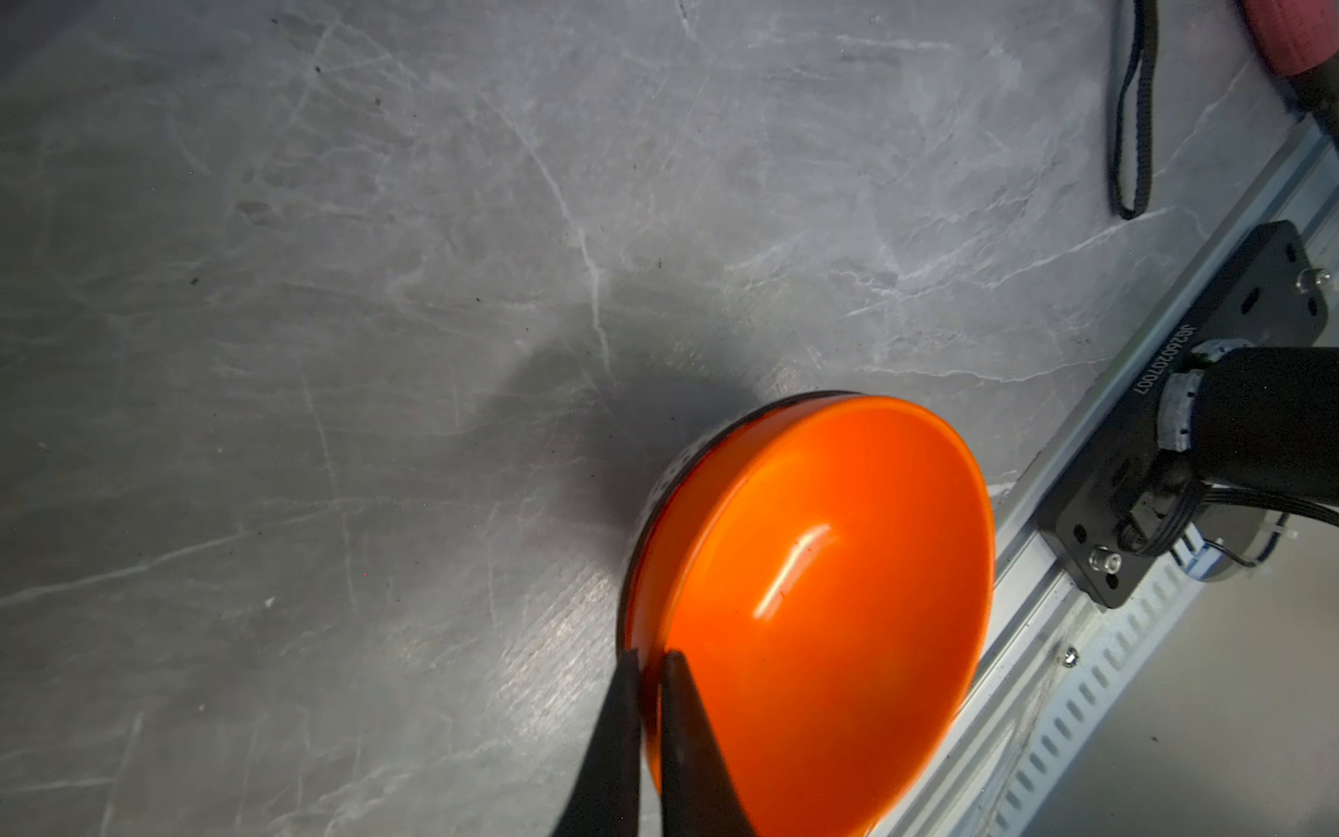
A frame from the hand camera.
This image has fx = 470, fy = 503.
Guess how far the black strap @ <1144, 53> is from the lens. 20 cm
